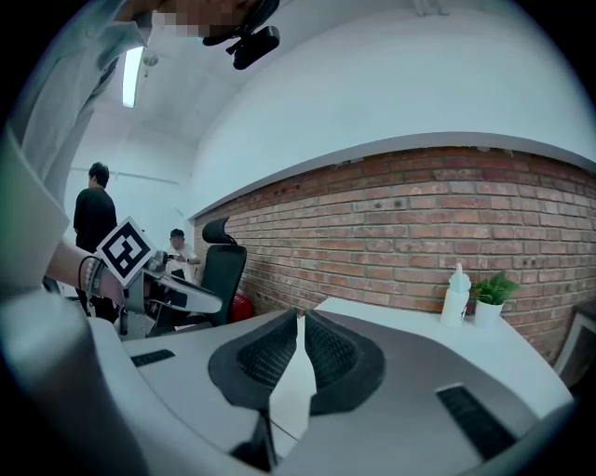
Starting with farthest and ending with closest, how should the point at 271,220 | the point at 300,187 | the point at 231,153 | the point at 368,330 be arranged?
the point at 231,153, the point at 271,220, the point at 300,187, the point at 368,330

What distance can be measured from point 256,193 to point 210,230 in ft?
1.593

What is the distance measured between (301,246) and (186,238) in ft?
9.288

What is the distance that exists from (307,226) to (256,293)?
2.407ft

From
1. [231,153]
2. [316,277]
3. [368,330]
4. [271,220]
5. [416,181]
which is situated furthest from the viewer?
[231,153]

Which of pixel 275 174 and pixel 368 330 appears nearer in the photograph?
pixel 368 330

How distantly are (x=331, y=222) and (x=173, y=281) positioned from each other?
67.9 centimetres

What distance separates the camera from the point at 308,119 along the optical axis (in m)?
0.657

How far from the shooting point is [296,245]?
2.815 feet

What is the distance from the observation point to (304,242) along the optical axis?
0.822m

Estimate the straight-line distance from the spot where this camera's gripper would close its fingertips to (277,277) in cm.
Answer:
89.1

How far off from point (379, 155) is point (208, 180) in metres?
1.985

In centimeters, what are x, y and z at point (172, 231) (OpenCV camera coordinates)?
(-177.1, -9.5, 156.9)

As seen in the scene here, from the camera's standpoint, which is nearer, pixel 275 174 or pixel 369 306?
pixel 369 306

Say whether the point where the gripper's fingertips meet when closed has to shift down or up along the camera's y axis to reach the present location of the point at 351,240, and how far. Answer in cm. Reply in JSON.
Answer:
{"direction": "up", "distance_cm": 4.5}

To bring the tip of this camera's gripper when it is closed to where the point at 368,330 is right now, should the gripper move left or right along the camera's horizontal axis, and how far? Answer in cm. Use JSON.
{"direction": "right", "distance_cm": 4.5}

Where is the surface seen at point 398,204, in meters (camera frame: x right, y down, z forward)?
(0.433, -0.152, 0.530)

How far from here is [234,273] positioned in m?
0.789

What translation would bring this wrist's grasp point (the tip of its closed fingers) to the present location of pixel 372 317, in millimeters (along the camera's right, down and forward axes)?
(303, 264, 374)

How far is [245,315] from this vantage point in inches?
42.83

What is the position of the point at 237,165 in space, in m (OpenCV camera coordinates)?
(-0.560, -0.666, 1.116)

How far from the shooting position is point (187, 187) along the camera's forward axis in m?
2.490

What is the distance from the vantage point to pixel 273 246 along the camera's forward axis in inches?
38.73

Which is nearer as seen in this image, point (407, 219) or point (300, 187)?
point (407, 219)

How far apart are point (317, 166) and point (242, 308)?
3.934 feet

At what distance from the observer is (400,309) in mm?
497

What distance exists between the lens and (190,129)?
2.118 meters
